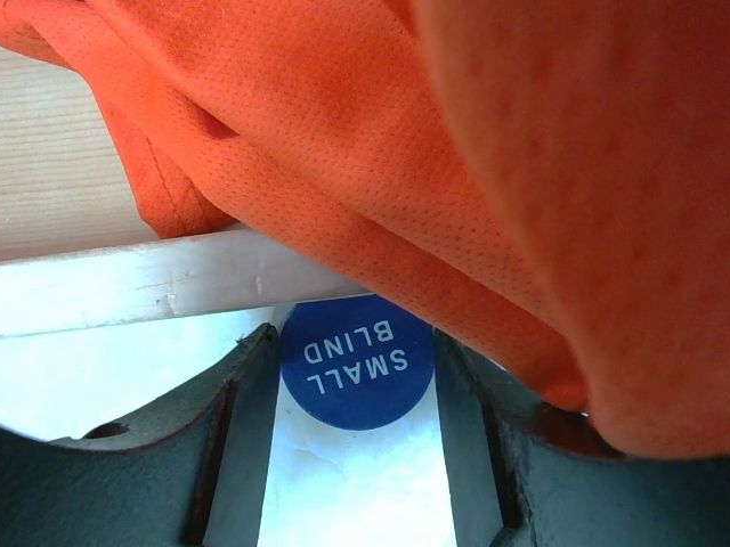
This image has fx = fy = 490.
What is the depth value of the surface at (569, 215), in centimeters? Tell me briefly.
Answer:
About 9.6cm.
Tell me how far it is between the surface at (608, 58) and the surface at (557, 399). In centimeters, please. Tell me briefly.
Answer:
Just about 6.7cm.
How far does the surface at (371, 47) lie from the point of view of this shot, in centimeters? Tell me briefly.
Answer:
The surface at (371, 47) sits about 9.6cm away.
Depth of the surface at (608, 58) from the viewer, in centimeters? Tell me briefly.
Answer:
Maybe 9.6cm.
